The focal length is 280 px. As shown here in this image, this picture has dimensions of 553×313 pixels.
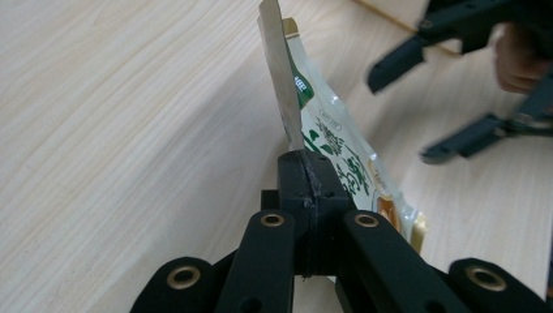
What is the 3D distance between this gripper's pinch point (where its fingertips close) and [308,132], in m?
0.02

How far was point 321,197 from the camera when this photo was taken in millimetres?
81

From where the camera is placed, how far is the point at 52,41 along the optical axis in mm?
240

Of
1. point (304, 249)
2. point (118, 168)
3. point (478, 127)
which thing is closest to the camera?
point (304, 249)

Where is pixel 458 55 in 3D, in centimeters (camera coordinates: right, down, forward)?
(18.9, -10.4, 28.9)

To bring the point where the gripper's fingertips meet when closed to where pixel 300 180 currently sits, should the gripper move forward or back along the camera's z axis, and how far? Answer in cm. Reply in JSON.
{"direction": "back", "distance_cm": 2.1}

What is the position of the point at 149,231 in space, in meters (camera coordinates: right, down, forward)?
(-0.084, 0.051, 0.188)

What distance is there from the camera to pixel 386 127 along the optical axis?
244 millimetres

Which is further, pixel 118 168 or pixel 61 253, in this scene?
pixel 118 168

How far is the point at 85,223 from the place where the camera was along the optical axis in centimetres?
18.6

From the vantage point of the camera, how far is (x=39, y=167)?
0.20 metres

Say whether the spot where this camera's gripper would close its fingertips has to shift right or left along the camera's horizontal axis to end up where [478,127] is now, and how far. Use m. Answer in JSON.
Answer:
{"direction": "right", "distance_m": 0.102}

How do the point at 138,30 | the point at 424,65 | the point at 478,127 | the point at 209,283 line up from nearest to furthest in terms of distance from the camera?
1. the point at 209,283
2. the point at 478,127
3. the point at 138,30
4. the point at 424,65

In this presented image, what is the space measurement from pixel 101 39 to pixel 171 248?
193 millimetres

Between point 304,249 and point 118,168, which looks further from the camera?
point 118,168

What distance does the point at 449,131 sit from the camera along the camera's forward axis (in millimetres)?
251

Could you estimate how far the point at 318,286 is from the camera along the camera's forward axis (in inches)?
7.37

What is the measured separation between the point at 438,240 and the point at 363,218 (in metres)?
0.17

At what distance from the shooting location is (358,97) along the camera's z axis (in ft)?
0.83

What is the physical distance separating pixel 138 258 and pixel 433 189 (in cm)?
22.3

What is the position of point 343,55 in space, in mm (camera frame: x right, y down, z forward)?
(66, -97, 270)

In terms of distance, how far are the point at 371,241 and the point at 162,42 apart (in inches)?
10.06

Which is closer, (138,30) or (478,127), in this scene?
(478,127)

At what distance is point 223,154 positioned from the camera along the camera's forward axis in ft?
0.71

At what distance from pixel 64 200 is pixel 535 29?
32.6 centimetres

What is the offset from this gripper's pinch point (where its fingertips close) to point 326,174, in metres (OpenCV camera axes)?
(0.006, -0.001, -0.019)

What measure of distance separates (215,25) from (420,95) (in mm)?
204
